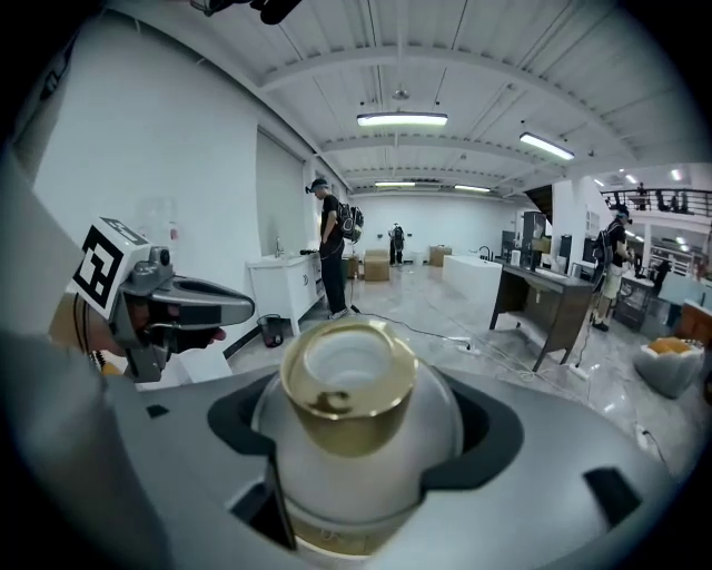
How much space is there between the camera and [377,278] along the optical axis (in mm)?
3980

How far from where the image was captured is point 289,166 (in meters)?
2.45

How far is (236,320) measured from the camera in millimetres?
153

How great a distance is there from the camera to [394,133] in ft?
8.17

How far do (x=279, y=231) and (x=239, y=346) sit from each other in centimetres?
169.3

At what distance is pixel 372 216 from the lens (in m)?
5.64

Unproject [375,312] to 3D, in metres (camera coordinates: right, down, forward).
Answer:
(0.222, 0.387, 2.302)

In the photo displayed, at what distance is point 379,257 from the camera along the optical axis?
13.106ft

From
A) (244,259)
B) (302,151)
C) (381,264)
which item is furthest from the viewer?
(381,264)

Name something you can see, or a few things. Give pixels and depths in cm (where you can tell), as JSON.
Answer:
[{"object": "person", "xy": [330, 249], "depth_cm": 182.4}, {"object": "small container", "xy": [346, 390]}]

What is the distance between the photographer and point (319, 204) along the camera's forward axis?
352.8 cm

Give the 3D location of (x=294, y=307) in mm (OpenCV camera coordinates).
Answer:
(-703, 252, 1731)

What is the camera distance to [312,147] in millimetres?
2783

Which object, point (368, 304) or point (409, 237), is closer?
point (368, 304)

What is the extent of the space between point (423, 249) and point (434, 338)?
4.76m

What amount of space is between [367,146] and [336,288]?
2.85 m

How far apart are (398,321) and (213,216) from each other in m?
2.25

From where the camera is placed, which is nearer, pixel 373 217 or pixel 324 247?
pixel 324 247
